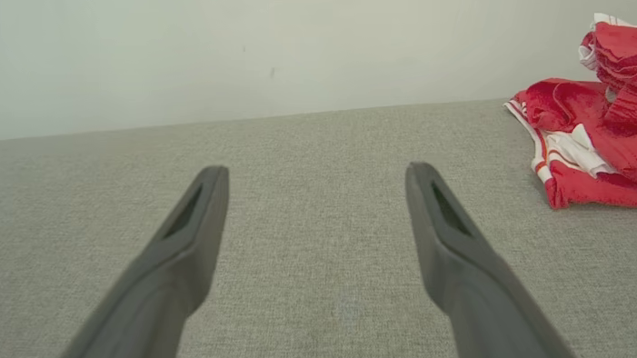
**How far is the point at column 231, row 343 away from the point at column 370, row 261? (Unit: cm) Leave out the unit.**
8.7

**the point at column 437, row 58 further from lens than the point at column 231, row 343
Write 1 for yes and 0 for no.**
1

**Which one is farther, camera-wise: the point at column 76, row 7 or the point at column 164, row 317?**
point at column 76, row 7

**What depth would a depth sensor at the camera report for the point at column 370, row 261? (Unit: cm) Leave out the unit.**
25.6

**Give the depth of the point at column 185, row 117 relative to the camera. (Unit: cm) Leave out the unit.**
65.7

